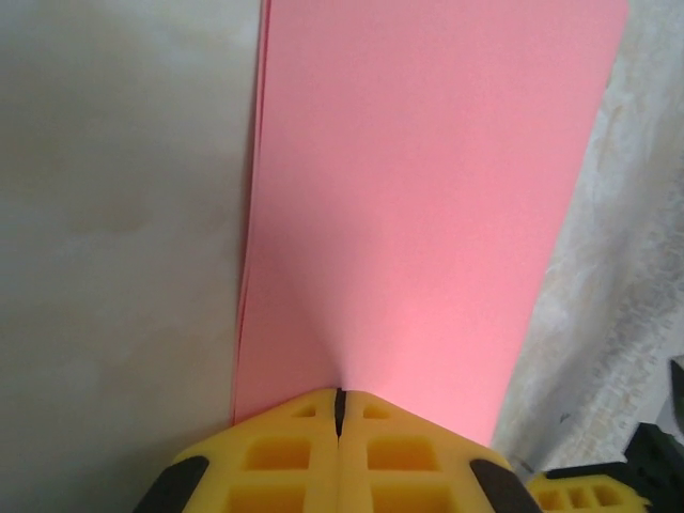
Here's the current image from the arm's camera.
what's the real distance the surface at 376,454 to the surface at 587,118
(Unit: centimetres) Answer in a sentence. Going straight from the surface at 376,454 to the surface at 587,118 covers 11.8 cm.
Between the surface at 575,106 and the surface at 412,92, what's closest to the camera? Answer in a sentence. Of the surface at 575,106 and the surface at 412,92, the one in front from the camera's view is the surface at 412,92.
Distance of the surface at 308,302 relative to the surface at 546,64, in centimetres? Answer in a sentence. The segment joining the surface at 546,64 and the surface at 308,302 has a length of 8.4 cm.
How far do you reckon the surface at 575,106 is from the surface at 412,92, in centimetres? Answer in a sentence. The distance separating the surface at 575,106 and the surface at 412,92 is roughly 7.1 cm.
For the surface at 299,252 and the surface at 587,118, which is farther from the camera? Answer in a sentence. Between the surface at 299,252 and the surface at 587,118, the greater distance from the camera belongs to the surface at 587,118.
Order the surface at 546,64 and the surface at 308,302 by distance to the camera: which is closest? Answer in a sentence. Out of the surface at 546,64 and the surface at 308,302, closest to the camera is the surface at 308,302.
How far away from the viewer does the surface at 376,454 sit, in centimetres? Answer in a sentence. The surface at 376,454 is at a depth of 7.2 cm.
